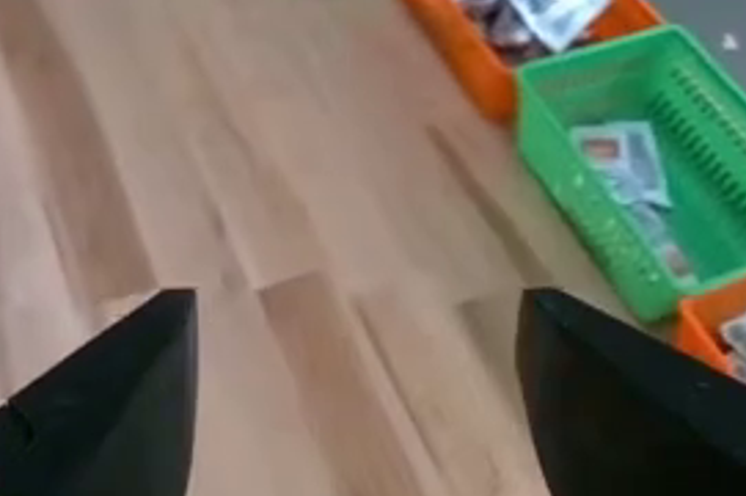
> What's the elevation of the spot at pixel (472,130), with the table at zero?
0.0 cm
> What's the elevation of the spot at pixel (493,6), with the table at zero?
4.4 cm
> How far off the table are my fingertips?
30.1 cm
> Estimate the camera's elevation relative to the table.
39.7 cm
